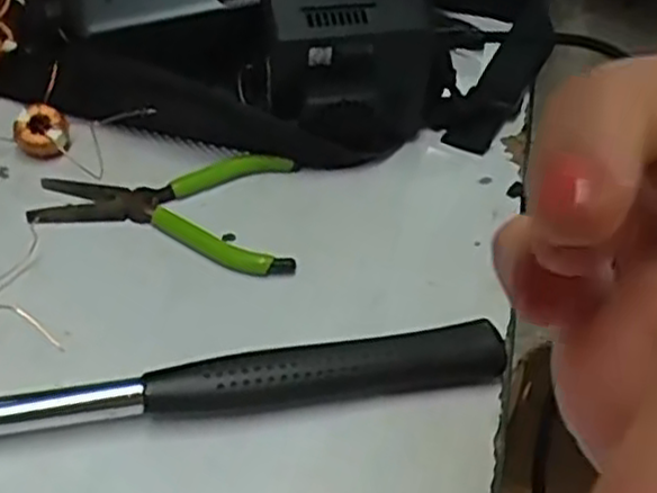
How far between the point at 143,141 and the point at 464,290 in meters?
0.18

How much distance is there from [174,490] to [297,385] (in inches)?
2.13

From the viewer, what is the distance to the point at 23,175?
15.43 inches

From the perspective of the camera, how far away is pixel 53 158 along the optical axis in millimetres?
395

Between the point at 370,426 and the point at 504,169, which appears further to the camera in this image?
the point at 504,169

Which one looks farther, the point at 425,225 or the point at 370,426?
the point at 425,225

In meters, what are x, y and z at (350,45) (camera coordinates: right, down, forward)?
(0.010, -0.091, 0.371)

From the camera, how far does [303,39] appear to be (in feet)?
1.20

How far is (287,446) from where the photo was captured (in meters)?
0.28

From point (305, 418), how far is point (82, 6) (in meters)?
0.26

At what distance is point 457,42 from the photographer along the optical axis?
16.04 inches

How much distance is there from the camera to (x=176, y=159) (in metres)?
0.41

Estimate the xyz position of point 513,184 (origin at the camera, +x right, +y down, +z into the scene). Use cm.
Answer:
(9.4, -3.2, 41.4)

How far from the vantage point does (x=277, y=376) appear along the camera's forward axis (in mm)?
290

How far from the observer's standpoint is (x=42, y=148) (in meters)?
0.39

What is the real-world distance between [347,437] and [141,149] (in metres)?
0.20

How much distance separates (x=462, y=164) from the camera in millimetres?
424

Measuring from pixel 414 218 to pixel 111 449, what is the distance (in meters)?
0.18

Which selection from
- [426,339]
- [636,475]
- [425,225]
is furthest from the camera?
[425,225]

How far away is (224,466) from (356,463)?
45 millimetres

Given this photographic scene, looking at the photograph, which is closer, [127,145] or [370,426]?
[370,426]

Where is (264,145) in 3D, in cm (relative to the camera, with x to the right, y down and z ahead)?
(-3.1, -4.9, 40.4)

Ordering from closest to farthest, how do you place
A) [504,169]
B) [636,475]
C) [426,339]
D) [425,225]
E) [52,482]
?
[636,475], [52,482], [426,339], [425,225], [504,169]
